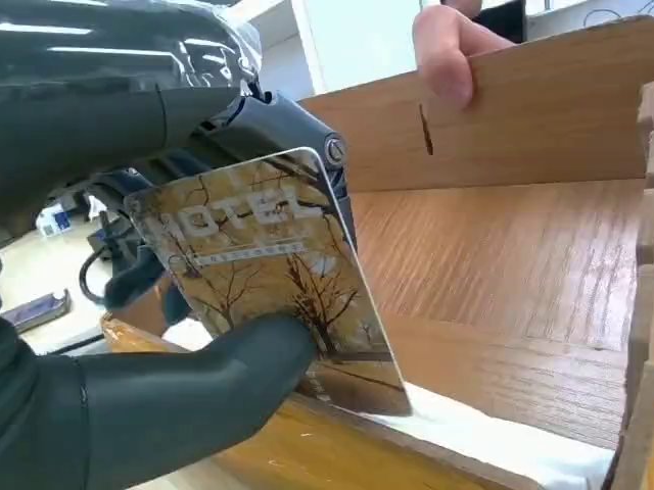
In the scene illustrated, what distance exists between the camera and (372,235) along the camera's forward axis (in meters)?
0.233

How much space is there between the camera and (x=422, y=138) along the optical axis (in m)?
0.227

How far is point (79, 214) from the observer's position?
1.186 meters

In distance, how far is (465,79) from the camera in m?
0.194

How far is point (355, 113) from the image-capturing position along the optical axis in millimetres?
245

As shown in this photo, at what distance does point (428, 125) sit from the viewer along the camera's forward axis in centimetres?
22.1

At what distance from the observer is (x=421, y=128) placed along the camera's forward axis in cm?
22.4

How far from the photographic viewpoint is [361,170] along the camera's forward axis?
262 millimetres

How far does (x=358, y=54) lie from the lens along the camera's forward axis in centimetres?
43.7
